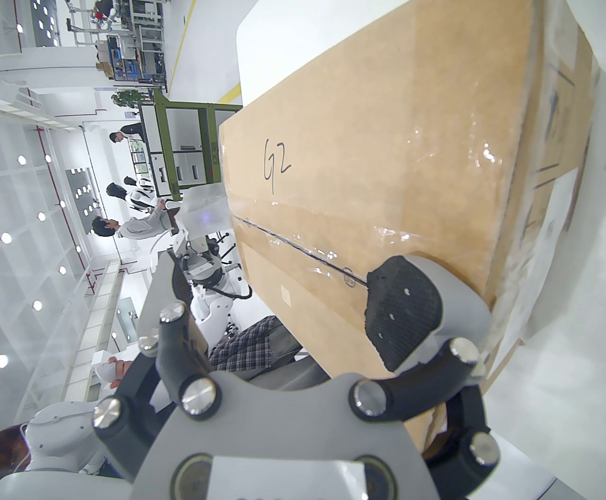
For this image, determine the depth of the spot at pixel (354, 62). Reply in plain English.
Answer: The spot at pixel (354, 62) appears at a camera distance of 3.9 in.
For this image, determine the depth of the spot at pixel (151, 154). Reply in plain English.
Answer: The spot at pixel (151, 154) appears at a camera distance of 67.4 in.
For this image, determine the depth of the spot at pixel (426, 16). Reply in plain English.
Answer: The spot at pixel (426, 16) appears at a camera distance of 2.7 in.
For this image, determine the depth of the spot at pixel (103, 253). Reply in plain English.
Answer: The spot at pixel (103, 253) appears at a camera distance of 209.4 in.
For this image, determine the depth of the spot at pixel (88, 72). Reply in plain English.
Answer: The spot at pixel (88, 72) appears at a camera distance of 162.4 in.
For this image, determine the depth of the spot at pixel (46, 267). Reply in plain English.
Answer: The spot at pixel (46, 267) appears at a camera distance of 167.5 in.
